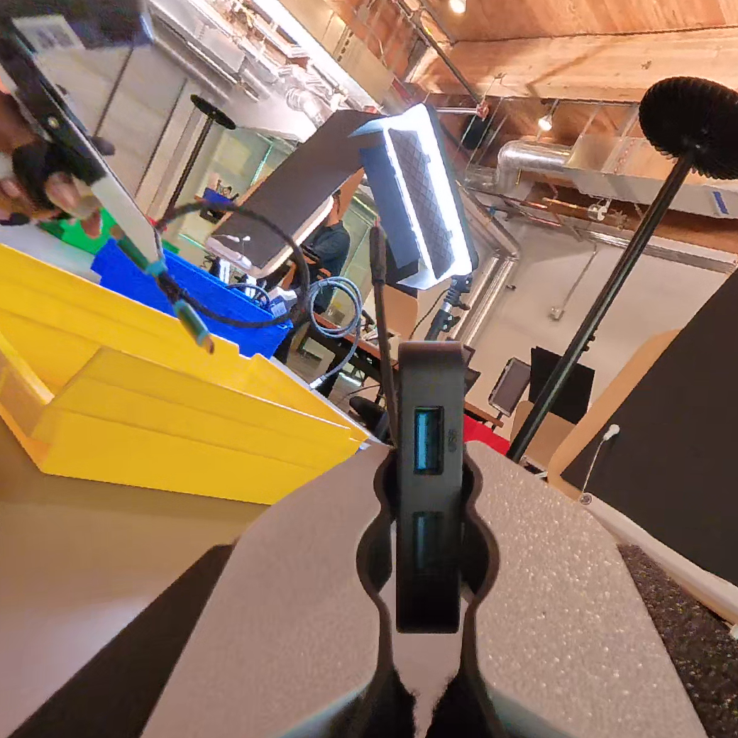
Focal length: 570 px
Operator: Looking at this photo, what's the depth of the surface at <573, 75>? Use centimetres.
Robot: About 430.4 cm
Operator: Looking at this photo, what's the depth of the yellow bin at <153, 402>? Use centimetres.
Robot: About 43.1 cm
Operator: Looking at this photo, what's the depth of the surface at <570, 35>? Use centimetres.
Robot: About 448.2 cm
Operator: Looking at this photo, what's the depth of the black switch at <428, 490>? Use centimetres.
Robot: About 10.9 cm
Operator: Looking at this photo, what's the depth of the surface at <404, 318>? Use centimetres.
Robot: About 320.0 cm
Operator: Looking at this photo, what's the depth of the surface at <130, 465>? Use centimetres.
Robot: About 44.5 cm
